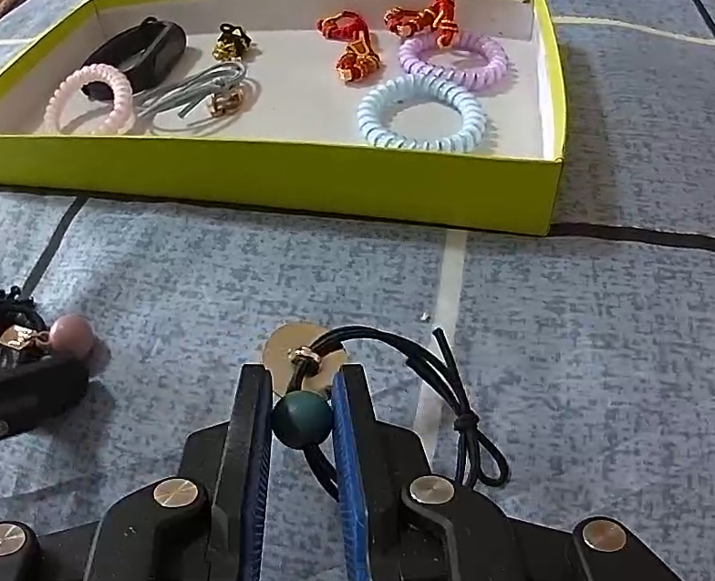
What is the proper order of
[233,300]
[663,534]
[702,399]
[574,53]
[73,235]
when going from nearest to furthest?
[663,534] → [702,399] → [233,300] → [73,235] → [574,53]

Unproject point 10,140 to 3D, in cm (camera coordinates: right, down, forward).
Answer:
(-14.8, -6.3, 20.2)

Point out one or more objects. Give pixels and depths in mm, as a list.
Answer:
- blue bedspread (619, 359): 154 mm

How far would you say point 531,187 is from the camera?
16.9cm

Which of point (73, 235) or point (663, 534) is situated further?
point (73, 235)

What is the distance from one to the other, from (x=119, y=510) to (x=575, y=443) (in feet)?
0.381

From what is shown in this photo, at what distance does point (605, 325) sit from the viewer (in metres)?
0.162

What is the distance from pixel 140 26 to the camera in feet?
0.940

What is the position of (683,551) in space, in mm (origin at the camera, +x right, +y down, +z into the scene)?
(86, 69, 117)

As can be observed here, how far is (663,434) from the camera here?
0.138 m

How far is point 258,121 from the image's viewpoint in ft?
0.778

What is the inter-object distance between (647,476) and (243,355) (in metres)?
0.123

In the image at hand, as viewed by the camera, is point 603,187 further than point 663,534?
Yes

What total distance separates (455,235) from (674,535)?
12.0 centimetres

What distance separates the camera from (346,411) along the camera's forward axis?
0.343ft

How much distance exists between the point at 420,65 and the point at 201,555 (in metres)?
0.226

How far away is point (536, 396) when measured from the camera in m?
0.151

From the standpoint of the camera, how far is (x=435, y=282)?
17.9 centimetres
